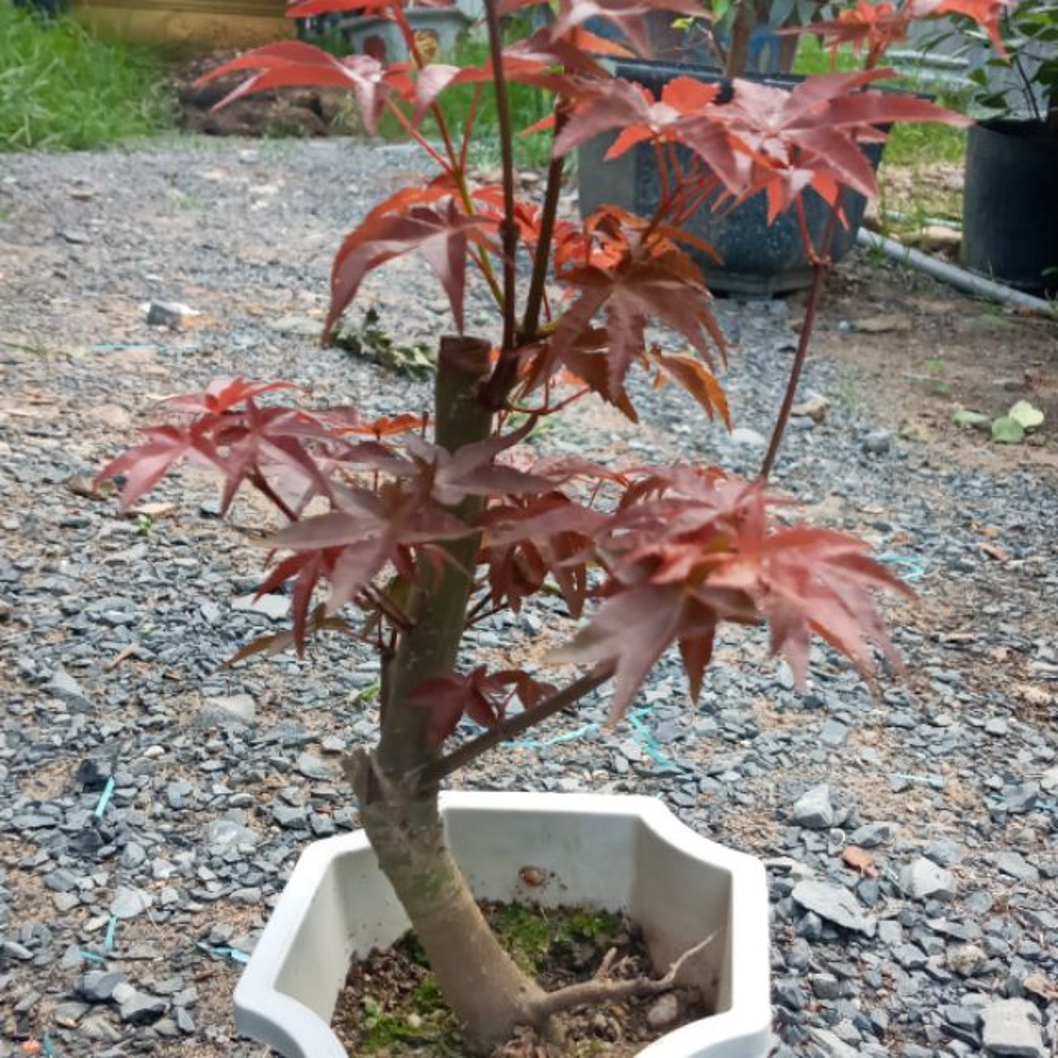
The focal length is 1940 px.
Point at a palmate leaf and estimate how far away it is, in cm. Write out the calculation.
Location: (721, 581)
Edges: (609, 577), (906, 590)
Apparent size = sqrt((906 - 609)^2 + (590 - 577)^2) = 297 px
True size ≈ 8.5 cm
Depth = focal length * true size / apparent size = 1940 * 8.5 / 297 = 55.5 cm
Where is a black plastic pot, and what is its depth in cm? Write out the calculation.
Location: (721, 227)
Edges: (599, 138), (840, 257)
Apparent size = sqrt((840 - 599)^2 + (257 - 138)^2) = 269 px
True size ≈ 27.4 cm
Depth = focal length * true size / apparent size = 1940 * 27.4 / 269 = 197.6 cm
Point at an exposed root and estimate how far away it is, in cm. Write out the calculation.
Location: (617, 987)
Edges: (533, 1009), (714, 938)
Apparent size = sqrt((714 - 533)^2 + (1009 - 938)^2) = 194 px
True size ≈ 7.3 cm
Depth = focal length * true size / apparent size = 1940 * 7.3 / 194 = 73.0 cm
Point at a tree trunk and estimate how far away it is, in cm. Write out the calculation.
Location: (412, 751)
Edges: (442, 344), (471, 1048)
Apparent size = sqrt((471 - 442)^2 + (1048 - 344)^2) = 705 px
True size ≈ 25.2 cm
Depth = focal length * true size / apparent size = 1940 * 25.2 / 705 = 69.3 cm
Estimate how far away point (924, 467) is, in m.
1.554
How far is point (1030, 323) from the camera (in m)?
2.037
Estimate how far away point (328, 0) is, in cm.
62.8
